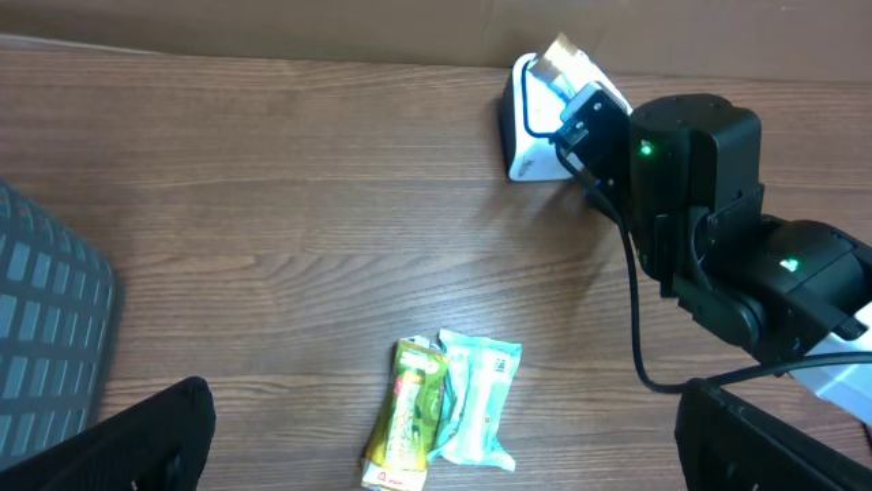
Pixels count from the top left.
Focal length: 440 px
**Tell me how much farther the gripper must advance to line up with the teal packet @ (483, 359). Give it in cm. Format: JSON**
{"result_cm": 27.9}

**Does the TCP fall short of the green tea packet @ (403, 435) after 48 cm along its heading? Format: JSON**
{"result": false}

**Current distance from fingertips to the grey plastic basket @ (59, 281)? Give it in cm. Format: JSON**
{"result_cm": 36.7}

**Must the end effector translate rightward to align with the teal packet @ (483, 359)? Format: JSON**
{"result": true}

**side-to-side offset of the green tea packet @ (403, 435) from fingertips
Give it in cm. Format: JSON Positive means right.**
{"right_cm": -3.1}

